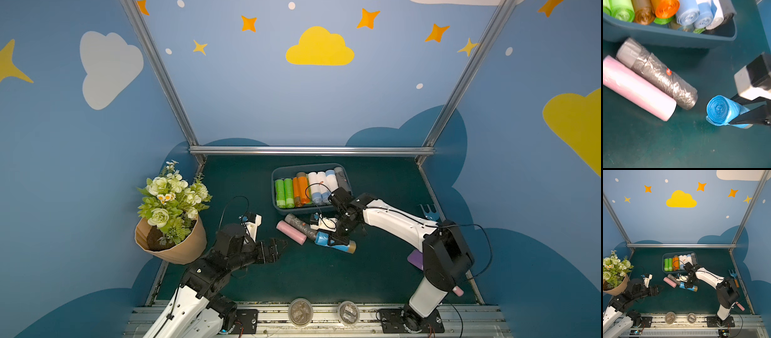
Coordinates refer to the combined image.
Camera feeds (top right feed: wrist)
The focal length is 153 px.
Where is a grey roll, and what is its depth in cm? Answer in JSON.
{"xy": [658, 74], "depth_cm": 25.5}
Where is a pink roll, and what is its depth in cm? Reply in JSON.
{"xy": [634, 88], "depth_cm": 23.0}
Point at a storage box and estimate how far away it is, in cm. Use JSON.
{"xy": [639, 32], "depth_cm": 23.1}
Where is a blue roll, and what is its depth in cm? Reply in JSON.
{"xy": [719, 109], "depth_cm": 26.3}
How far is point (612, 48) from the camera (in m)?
0.257
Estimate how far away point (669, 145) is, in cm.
28.3
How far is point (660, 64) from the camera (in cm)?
25.7
